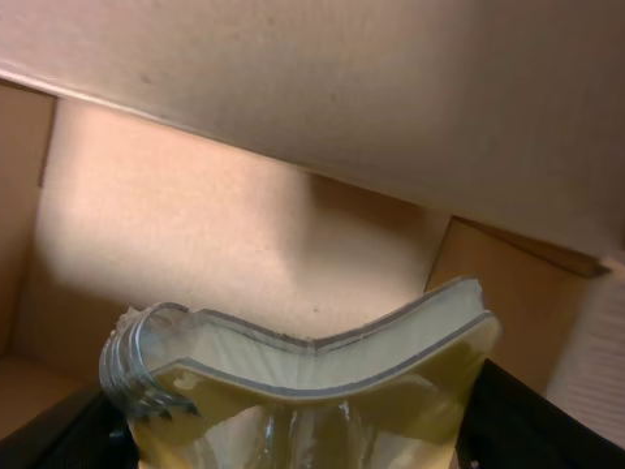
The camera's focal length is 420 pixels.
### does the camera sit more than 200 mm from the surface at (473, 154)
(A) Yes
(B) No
(B)

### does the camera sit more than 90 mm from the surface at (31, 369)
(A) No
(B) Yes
(B)

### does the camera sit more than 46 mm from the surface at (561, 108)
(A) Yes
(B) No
(A)

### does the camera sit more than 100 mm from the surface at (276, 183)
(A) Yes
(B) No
(A)

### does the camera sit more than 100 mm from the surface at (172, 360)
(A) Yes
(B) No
(B)

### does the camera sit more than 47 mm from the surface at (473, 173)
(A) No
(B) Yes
(B)

